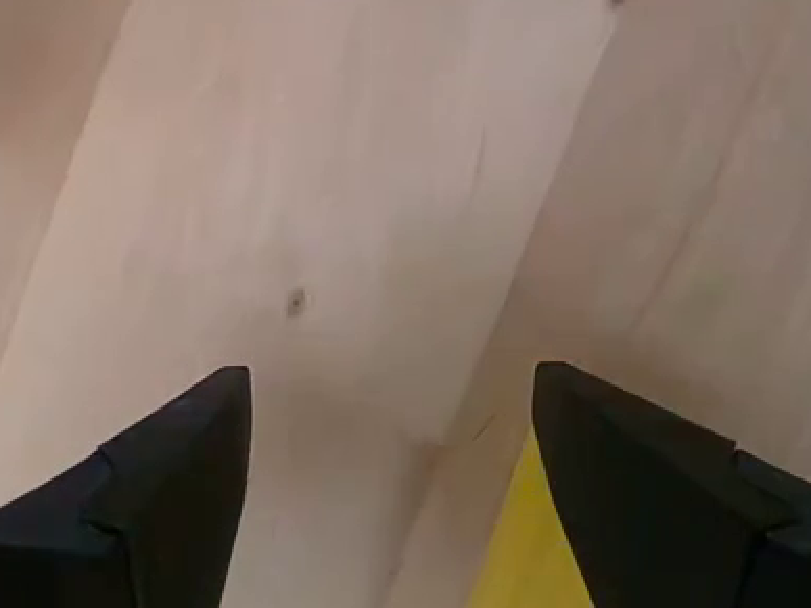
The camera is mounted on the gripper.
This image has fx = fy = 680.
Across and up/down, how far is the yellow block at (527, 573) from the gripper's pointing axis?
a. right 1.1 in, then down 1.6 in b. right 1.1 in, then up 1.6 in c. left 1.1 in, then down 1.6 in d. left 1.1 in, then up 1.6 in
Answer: a. right 1.1 in, then down 1.6 in
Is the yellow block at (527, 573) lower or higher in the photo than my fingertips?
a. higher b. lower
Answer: b. lower
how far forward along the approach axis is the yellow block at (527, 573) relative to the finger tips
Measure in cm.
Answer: 0.7 cm
